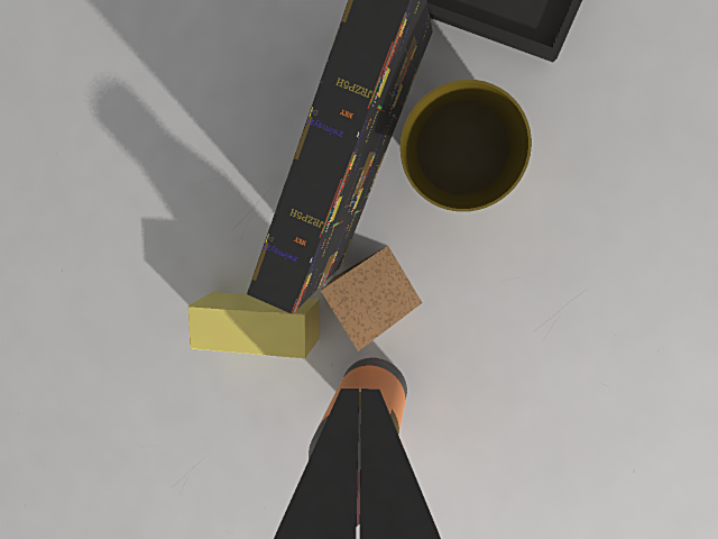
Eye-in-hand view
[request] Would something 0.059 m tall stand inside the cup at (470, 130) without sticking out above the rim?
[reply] Yes.
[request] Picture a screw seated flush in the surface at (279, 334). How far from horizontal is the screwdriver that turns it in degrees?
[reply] Roughly 90°.
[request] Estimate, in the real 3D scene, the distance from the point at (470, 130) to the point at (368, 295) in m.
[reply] Roughly 0.122 m.
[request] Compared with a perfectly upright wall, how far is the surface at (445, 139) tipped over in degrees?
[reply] Roughly 90°.
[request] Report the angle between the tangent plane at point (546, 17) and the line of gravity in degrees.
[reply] Roughly 90°.
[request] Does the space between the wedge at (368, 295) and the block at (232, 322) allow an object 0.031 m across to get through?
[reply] No.
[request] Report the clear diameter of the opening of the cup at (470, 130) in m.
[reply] Roughly 0.058 m.
